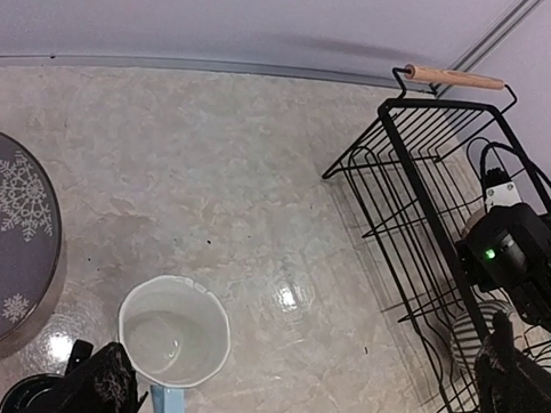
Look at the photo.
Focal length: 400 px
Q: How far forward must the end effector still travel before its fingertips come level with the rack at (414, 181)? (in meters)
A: Approximately 0.295 meters
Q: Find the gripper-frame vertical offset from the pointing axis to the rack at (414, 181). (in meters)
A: Down: 0.106 meters
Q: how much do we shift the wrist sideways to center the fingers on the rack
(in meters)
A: Right: 0.122 meters
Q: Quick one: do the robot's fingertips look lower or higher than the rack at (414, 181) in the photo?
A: Lower
